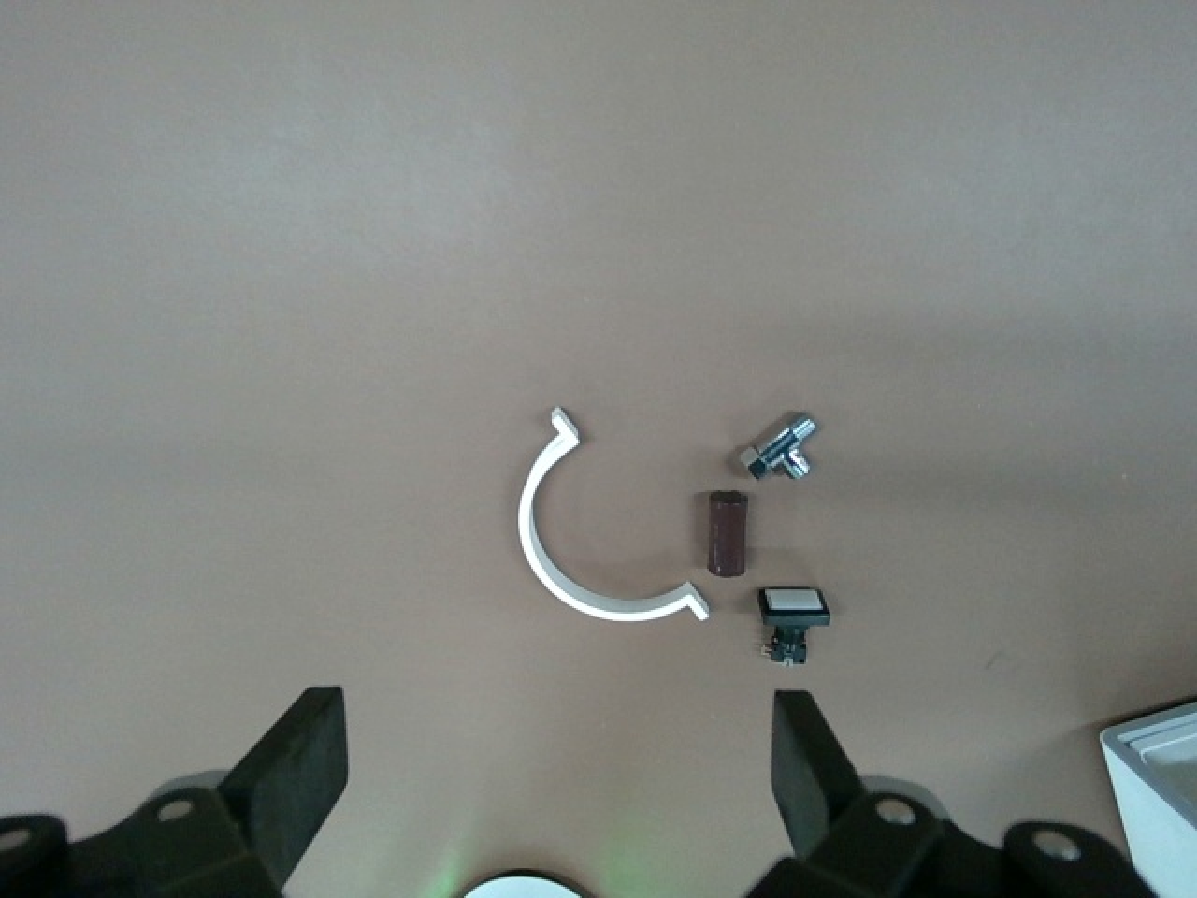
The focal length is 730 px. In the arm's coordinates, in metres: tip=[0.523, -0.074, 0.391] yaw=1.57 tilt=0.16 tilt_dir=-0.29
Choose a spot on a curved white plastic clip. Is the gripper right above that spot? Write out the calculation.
Curved white plastic clip: pixel (601, 607)
Going straight down, the gripper lands at: (613, 415)
Gap right in the image ≈ -0.012 m
Gap up in the image ≈ -0.151 m
Image right, in the arm's axes = (cos(yaw), sin(yaw)) = (cos(1.57), sin(1.57)) = (0.001, 1.000)
Image up, in the arm's axes = (-sin(yaw), cos(yaw)) = (-1.000, 0.001)
Move = gap right * image right + gap up * image up = -0.012 * (0.001, 1.000) + (-0.151) * (-1.000, 0.001) = (0.151, -0.012) m
Goal = tip + move = (0.523, -0.074) + (0.151, -0.012) = (0.674, -0.086) m
Length of the move = sqrt(0.151^2 + (-0.012)^2) = 0.151 m
Lined up (within 0.02 m)? 0.151 >= 0.02, so no
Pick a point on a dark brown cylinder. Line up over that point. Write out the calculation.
Dark brown cylinder: pixel (730, 506)
Going straight down, the gripper lands at: (613, 415)
Gap right in the image ≈ 0.086 m
Gap up in the image ≈ -0.065 m
Image right, in the arm's axes = (cos(yaw), sin(yaw)) = (cos(1.57), sin(1.57)) = (0.001, 1.000)
Image up, in the arm's axes = (-sin(yaw), cos(yaw)) = (-1.000, 0.001)
Move = gap right * image right + gap up * image up = 0.086 * (0.001, 1.000) + (-0.065) * (-1.000, 0.001) = (0.065, 0.086) m
Goal = tip + move = (0.523, -0.074) + (0.065, 0.086) = (0.588, 0.012) m
Length of the move = sqrt(0.065^2 + 0.086^2) = 0.108 m
Lined up to begin with (within 0.02 m)? 0.108 >= 0.02, so no
